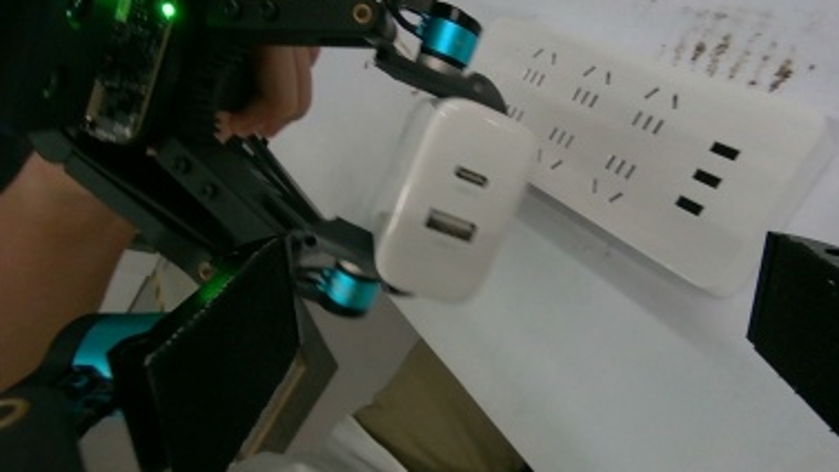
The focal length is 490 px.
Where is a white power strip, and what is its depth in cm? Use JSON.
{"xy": [682, 156], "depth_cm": 22.3}
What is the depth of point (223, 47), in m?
0.142
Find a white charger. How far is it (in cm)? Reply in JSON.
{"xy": [457, 183], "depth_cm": 11.0}
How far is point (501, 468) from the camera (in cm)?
46.4
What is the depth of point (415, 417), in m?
0.507
